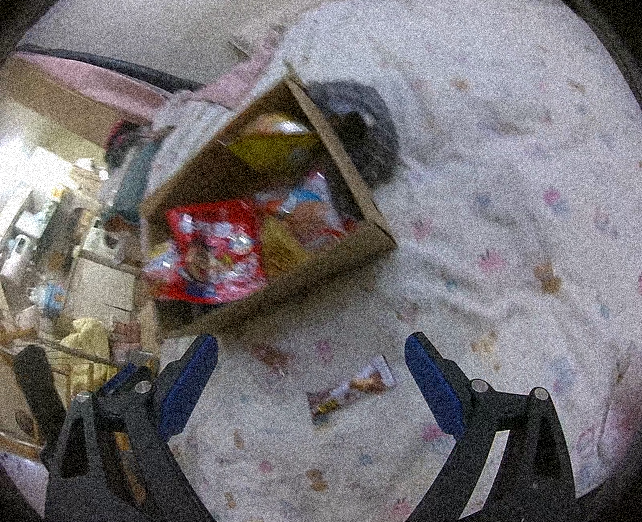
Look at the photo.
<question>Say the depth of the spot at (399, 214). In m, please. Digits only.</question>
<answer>0.231</answer>
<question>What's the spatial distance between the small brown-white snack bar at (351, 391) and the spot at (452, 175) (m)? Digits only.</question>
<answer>0.221</answer>
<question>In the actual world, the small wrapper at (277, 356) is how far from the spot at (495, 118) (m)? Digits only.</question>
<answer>0.358</answer>
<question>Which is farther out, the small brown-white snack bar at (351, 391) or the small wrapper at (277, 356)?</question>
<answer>small wrapper</answer>
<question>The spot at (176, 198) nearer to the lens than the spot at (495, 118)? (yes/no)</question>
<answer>No</answer>
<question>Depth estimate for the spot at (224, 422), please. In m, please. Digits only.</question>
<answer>0.264</answer>
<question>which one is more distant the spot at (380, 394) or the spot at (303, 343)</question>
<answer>spot at (303, 343)</answer>
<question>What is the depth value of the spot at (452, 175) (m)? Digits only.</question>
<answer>0.202</answer>
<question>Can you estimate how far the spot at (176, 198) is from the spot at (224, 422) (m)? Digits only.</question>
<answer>0.308</answer>
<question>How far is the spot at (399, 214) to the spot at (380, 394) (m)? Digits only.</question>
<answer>0.167</answer>
